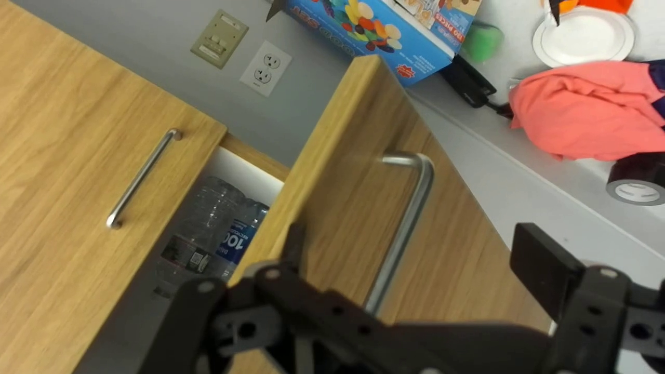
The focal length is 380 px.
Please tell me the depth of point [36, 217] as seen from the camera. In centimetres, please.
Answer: 33.8 centimetres
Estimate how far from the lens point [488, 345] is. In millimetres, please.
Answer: 89 millimetres
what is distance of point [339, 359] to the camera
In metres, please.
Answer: 0.082 metres
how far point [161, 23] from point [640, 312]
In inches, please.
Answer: 34.5 inches
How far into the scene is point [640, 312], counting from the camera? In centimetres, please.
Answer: 11.1 centimetres
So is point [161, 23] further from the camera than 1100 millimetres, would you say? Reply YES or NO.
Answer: NO
